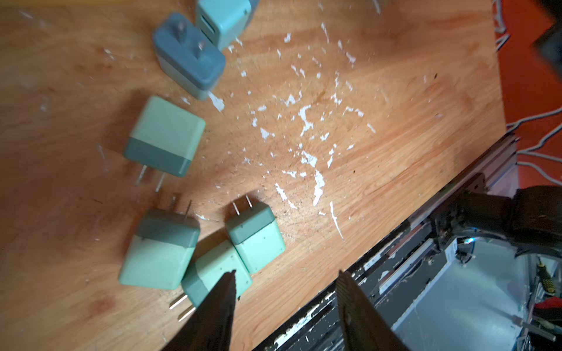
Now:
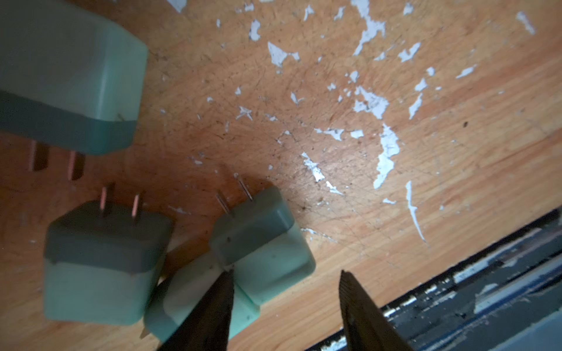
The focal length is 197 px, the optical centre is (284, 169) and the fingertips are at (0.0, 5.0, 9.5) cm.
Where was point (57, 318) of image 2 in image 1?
[128, 283]
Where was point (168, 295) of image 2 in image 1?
[199, 267]
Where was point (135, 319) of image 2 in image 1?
[178, 284]
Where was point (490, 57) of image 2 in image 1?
[359, 141]
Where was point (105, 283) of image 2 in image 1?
[168, 254]
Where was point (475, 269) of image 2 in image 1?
[374, 260]
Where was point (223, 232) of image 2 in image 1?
[238, 223]
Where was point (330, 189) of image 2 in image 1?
[290, 205]
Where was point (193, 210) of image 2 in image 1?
[211, 217]
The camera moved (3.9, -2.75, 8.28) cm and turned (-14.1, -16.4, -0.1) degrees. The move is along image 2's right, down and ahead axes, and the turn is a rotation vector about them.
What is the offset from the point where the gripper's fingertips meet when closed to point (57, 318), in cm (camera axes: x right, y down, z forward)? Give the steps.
In image 1: (128, 283)
Lens distortion: small
With the camera's turn undone = (128, 283) rotated by (14.1, 16.4, 0.1) degrees = (214, 214)
Parallax in x = 214 - 57 = 157 px
Pixels from centre = 214 - 284 = -70 px
Depth = (focal length * move right - pixels from centre * move ahead) / parallax = (197 * 3.9 - (-70) * 8.28) / 157 = (768.3 - (-579.6)) / 157 = 1347.9 / 157 = 8.6 cm
Right of the camera ~ -9.9 cm
Down from the camera ~ 6.1 cm
From the fingertips = (right, down, depth) - fingertips = (-9.9, 6.1, 8.6) - (0.0, 5.0, 9.5) = (-9.9, 1.1, -0.9) cm
Between the fingers? no
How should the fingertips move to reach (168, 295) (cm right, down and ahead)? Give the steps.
In image 1: (199, 267)
Lens distortion: small
With the camera's turn undone = (199, 267) rotated by (14.1, 16.4, 0.1) degrees = (264, 207)
Parallax in x = 264 - 168 = 96 px
Pixels from centre = 264 - 284 = -20 px
Depth = (focal length * move right - pixels from centre * move ahead) / parallax = (197 * 3.9 - (-20) * 8.28) / 96 = (768.3 - (-165.6)) / 96 = 933.9 / 96 = 9.7 cm
Right of the camera ~ -5.7 cm
Down from the camera ~ 5.8 cm
From the fingertips = (right, down, depth) - fingertips = (-5.7, 5.8, 9.7) - (0.0, 5.0, 9.5) = (-5.7, 0.8, 0.2) cm
Between the fingers? no
